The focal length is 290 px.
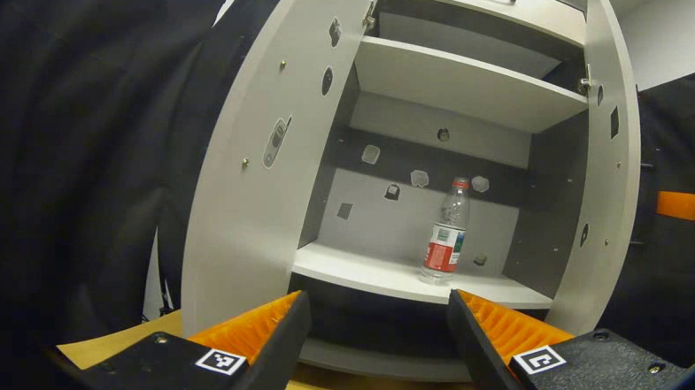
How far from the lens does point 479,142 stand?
641mm

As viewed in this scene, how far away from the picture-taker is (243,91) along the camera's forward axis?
0.584ft

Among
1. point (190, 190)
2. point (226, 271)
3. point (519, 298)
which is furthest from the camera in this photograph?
point (190, 190)

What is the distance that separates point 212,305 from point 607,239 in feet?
1.59

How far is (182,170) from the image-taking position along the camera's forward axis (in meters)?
0.82

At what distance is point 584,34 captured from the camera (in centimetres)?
34.3

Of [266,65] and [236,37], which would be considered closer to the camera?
[266,65]

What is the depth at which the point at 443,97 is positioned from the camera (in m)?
0.58

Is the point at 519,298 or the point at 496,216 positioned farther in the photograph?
the point at 496,216

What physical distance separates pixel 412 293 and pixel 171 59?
0.98 meters

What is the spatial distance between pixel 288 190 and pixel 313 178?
89mm

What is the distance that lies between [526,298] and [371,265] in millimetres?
310

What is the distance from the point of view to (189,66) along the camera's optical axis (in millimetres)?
791

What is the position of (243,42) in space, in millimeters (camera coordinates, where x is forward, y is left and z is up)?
(866, 414, 623)

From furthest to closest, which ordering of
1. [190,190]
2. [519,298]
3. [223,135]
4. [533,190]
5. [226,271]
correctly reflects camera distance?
[190,190] > [533,190] > [519,298] > [226,271] > [223,135]

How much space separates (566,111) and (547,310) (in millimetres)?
449

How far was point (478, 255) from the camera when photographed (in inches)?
25.43

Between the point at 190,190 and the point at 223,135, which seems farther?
the point at 190,190

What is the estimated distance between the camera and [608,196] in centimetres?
29.1

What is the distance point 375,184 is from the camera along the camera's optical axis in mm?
677

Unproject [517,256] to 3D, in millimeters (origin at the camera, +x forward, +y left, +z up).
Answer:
(577, -396, -181)

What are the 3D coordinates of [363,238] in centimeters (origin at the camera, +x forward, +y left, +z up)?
(68.3, -3.7, -12.1)

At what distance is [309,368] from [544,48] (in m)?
0.93
